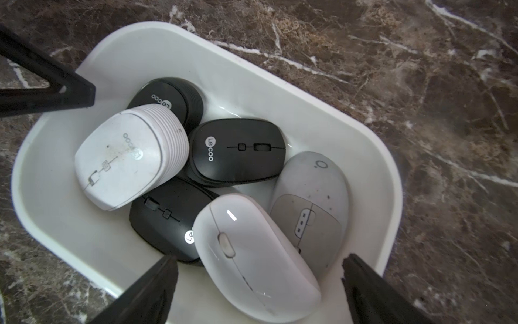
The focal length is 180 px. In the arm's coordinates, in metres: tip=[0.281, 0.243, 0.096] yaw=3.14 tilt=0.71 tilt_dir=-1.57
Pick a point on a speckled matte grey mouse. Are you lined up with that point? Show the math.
Speckled matte grey mouse: at (310, 196)
Going straight down, the gripper lands at: (258, 256)
Gap right in the picture ≈ 0.043 m
Gap up in the picture ≈ 0.038 m
Picture right, in the arm's axes = (cos(yaw), sin(yaw)) = (cos(3.14), sin(3.14)) = (-1.000, 0.002)
Picture up, in the arm's axes = (-sin(yaw), cos(yaw)) = (-0.002, -1.000)
Move = gap right × picture right + gap up × picture up = 0.043 × (-1.000, 0.002) + 0.038 × (-0.002, -1.000) = (-0.043, -0.038) m
Target = tip + move = (0.281, 0.243) + (-0.043, -0.038) = (0.238, 0.205) m
Distance to move = √((-0.043)² + (-0.038)²) = 0.057 m
Lined up (within 0.02 m)? 0.057 ≥ 0.02, so no
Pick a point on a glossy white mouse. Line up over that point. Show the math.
Glossy white mouse: at (246, 253)
Going straight down, the gripper lands at: (258, 256)
Gap right in the picture ≈ -0.007 m
Gap up in the picture ≈ 0.002 m
Picture right, in the arm's axes = (cos(yaw), sin(yaw)) = (cos(3.14), sin(3.14)) = (-1.000, 0.002)
Picture up, in the arm's axes = (-sin(yaw), cos(yaw)) = (-0.002, -1.000)
Move = gap right × picture right + gap up × picture up = -0.007 × (-1.000, 0.002) + 0.002 × (-0.002, -1.000) = (0.007, -0.002) m
Target = tip + move = (0.281, 0.243) + (0.007, -0.002) = (0.288, 0.241) m
Distance to move = √(0.007² + (-0.002)²) = 0.007 m
Lined up to begin with (within 0.02 m)? 0.007 < 0.02, so yes
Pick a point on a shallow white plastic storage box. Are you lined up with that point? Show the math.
Shallow white plastic storage box: at (157, 47)
Going straight down, the gripper lands at: (258, 256)
Gap right in the picture ≈ -0.090 m
Gap up in the picture ≈ 0.157 m
Picture right, in the arm's axes = (cos(yaw), sin(yaw)) = (cos(3.14), sin(3.14)) = (-1.000, 0.002)
Picture up, in the arm's axes = (-sin(yaw), cos(yaw)) = (-0.002, -1.000)
Move = gap right × picture right + gap up × picture up = -0.090 × (-1.000, 0.002) + 0.157 × (-0.002, -1.000) = (0.090, -0.157) m
Target = tip + move = (0.281, 0.243) + (0.090, -0.157) = (0.371, 0.086) m
Distance to move = √(0.090² + (-0.157)²) = 0.181 m
Lined up (within 0.02 m)? 0.181 ≥ 0.02, so no
